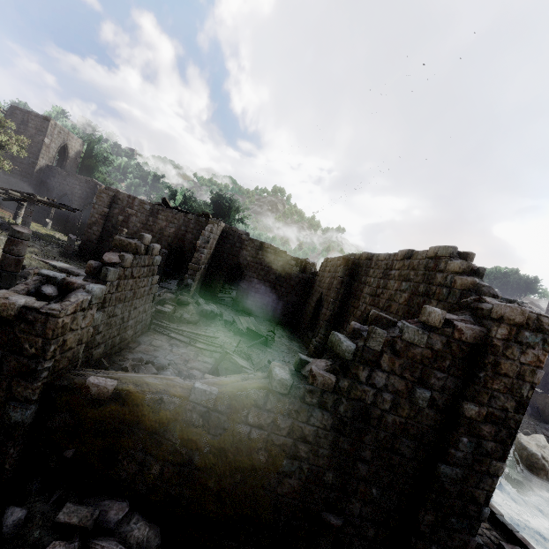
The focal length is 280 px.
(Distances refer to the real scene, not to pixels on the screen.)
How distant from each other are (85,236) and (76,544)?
24462 mm

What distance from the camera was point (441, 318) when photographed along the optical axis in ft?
20.1

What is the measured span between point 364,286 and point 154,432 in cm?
1090

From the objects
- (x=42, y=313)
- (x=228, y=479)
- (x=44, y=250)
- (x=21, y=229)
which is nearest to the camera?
(x=42, y=313)

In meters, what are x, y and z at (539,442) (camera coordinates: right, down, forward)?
(21.21, 13.45, 22.75)

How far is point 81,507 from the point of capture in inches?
206

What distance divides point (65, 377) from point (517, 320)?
960 centimetres

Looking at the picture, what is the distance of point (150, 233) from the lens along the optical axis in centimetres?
2474

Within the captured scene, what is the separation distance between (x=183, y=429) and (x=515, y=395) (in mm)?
7078

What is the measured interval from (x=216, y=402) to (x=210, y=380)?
0.56 meters

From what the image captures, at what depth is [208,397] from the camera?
19.6 ft

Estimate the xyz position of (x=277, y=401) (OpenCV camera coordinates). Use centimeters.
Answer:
(7, 274, 608)

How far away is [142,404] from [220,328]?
11.8 metres

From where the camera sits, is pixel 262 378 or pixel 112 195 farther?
pixel 112 195

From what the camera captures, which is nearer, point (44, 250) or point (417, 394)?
point (417, 394)

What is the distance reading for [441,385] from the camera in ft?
20.6

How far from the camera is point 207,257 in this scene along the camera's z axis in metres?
22.6

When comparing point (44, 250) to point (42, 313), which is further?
point (44, 250)

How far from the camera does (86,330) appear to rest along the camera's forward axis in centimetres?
640

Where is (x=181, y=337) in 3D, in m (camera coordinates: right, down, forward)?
(-4.35, 2.96, 13.14)

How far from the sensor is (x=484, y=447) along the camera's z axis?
6.07m

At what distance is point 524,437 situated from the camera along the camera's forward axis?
2314 centimetres

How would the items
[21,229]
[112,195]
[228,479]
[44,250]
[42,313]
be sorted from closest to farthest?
[42,313]
[228,479]
[21,229]
[44,250]
[112,195]
